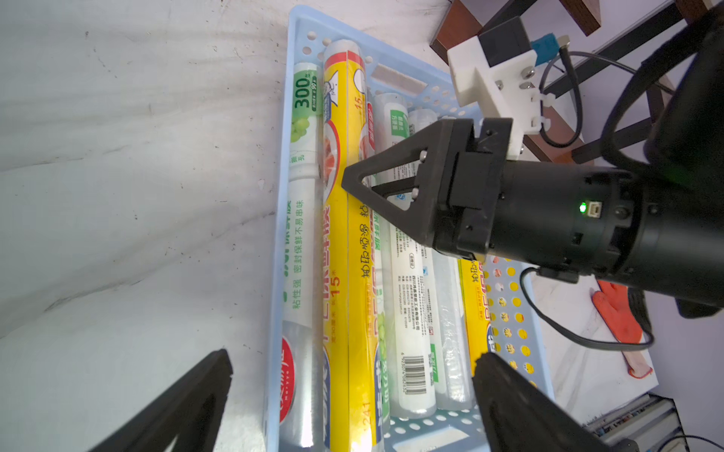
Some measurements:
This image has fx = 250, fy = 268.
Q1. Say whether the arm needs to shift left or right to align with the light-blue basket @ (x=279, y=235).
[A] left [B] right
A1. A

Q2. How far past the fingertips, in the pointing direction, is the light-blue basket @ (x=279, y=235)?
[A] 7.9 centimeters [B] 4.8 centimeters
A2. A

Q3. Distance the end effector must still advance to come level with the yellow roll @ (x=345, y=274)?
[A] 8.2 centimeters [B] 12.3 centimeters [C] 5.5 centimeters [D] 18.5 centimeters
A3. A

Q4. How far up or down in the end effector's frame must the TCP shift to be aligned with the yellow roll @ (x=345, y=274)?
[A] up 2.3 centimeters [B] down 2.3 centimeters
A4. B

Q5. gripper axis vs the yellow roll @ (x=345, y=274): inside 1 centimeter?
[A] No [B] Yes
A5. A

